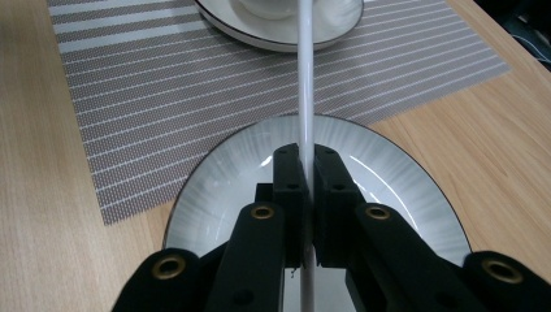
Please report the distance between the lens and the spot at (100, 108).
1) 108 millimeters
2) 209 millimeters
2
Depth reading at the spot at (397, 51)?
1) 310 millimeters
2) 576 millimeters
1
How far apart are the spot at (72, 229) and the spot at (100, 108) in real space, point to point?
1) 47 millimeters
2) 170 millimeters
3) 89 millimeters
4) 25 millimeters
3
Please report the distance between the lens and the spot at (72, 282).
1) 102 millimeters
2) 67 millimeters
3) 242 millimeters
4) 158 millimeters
4
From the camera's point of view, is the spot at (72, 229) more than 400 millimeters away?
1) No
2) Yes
1
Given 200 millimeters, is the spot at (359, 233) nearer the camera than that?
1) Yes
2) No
1
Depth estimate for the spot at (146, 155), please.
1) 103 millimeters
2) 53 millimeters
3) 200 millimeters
3
